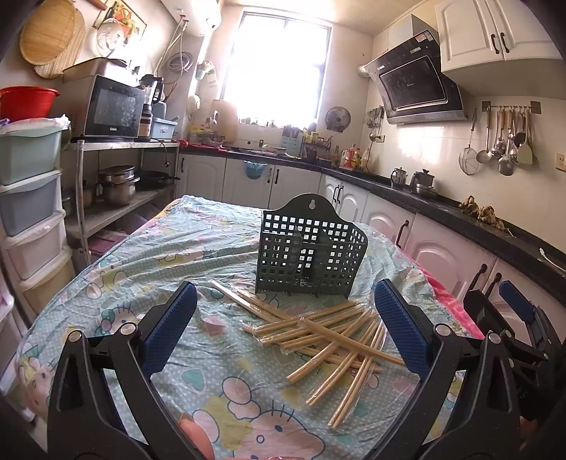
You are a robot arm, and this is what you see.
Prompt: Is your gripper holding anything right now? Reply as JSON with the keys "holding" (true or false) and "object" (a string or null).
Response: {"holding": false, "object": null}

Prompt: the depth at the dark green utensil basket at pixel (x=310, y=250)? [metres] Leave out the unit.
Response: 0.34

Prompt: Tell me whether the spot at pixel (x=189, y=364) is closer to the camera than the table at pixel (x=116, y=269). (yes/no)
Response: Yes

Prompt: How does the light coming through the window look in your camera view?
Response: Very bright and overexposed

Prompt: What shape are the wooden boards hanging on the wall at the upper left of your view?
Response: They are round.

